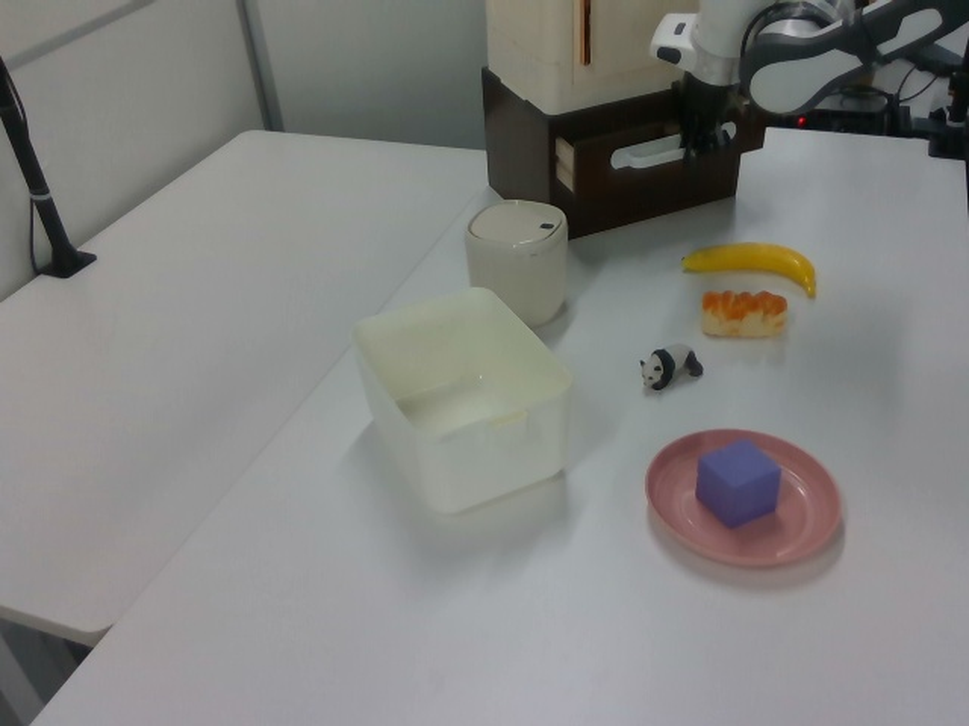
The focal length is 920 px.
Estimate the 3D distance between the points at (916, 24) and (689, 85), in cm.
32.9
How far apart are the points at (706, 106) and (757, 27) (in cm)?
13.8
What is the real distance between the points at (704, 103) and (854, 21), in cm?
27.4
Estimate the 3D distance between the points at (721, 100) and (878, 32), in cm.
27.9
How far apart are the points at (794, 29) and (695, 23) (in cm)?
15.6
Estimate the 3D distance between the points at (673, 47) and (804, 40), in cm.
20.4
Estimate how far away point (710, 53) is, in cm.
113.9
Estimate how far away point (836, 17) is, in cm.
104.2
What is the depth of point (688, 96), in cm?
122.8
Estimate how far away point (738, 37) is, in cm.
111.0
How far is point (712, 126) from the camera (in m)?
1.25
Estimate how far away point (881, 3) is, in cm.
94.5
